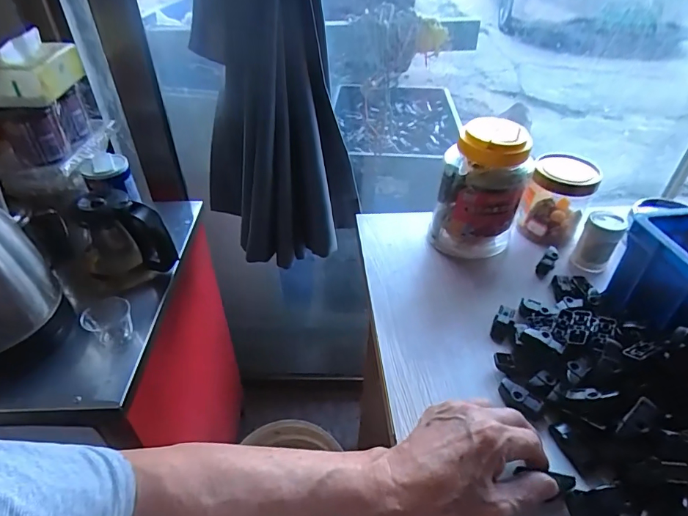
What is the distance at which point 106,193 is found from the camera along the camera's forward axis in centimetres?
59.0

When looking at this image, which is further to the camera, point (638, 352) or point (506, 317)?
point (506, 317)

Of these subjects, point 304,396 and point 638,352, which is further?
point 304,396

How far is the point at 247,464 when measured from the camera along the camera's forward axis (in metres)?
0.343

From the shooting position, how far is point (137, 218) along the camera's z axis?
1.839ft

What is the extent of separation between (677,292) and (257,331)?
1147mm

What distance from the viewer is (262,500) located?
0.324 metres

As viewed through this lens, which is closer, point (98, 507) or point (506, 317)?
point (98, 507)

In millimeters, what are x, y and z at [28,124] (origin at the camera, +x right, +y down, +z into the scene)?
(-391, -165, 529)

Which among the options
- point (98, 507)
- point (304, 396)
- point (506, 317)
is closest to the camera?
point (98, 507)

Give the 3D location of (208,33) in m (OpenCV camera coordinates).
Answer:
(-0.129, -0.214, 0.405)

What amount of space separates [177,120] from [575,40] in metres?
0.717

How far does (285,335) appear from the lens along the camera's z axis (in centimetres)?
139.8

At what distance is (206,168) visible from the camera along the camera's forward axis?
89.4 cm

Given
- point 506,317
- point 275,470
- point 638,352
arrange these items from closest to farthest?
point 275,470
point 638,352
point 506,317

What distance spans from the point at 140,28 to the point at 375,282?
1.657 ft

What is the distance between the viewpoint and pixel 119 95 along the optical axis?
69.6 centimetres

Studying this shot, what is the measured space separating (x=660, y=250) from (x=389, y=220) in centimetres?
33.5

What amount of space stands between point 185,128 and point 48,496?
0.721 meters

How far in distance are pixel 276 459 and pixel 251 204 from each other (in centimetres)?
41.7

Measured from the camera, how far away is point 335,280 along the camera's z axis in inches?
50.98

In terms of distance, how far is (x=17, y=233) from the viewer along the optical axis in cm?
48.4

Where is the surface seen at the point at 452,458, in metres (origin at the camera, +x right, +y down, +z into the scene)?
(0.081, 0.150, 0.319)
